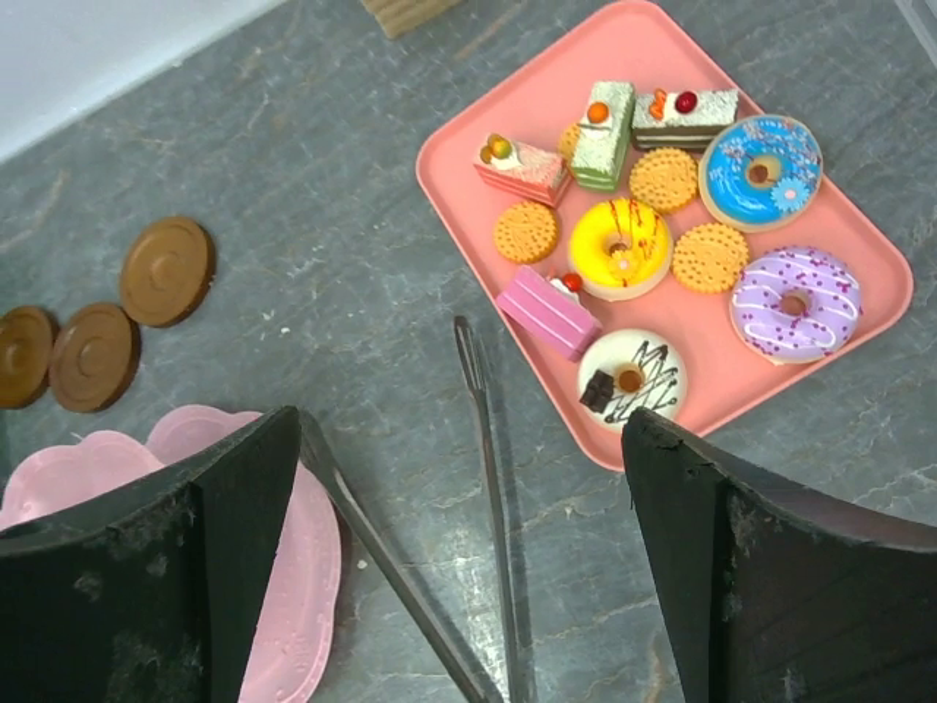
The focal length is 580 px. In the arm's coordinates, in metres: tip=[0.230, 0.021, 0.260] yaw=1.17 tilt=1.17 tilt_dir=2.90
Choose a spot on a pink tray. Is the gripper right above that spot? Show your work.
Pink tray: pixel (630, 43)
Where the gripper would land: (595, 469)
Error right in the picture ≈ 0.051 m
Error up in the picture ≈ 0.315 m
Picture right, in the arm's axes = (cos(yaw), sin(yaw)) = (cos(1.17), sin(1.17)) = (0.390, 0.921)
Picture up, in the arm's axes = (-sin(yaw), cos(yaw)) = (-0.921, 0.390)
Move = error right × picture right + error up × picture up = 0.051 × (0.390, 0.921) + 0.315 × (-0.921, 0.390) = (-0.270, 0.170) m
New position = tip + move = (0.230, 0.021) + (-0.270, 0.170) = (-0.040, 0.191) m
Distance to move = √((-0.270)² + 0.170²) = 0.319 m
Lined up (within 0.02 m)? 0.319 ≥ 0.02, so no
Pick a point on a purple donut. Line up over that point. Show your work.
Purple donut: pixel (795, 296)
Where the gripper would land: (595, 469)
Error right in the picture ≈ 0.128 m
Error up in the picture ≈ 0.095 m
Picture right, in the arm's axes = (cos(yaw), sin(yaw)) = (cos(1.17), sin(1.17)) = (0.390, 0.921)
Picture up, in the arm's axes = (-sin(yaw), cos(yaw)) = (-0.921, 0.390)
Move = error right × picture right + error up × picture up = 0.128 × (0.390, 0.921) + 0.095 × (-0.921, 0.390) = (-0.038, 0.155) m
New position = tip + move = (0.230, 0.021) + (-0.038, 0.155) = (0.192, 0.176) m
Distance to move = √((-0.038)² + 0.155²) = 0.160 m
Lined up already (within 0.02 m)? 0.160 ≥ 0.02, so no
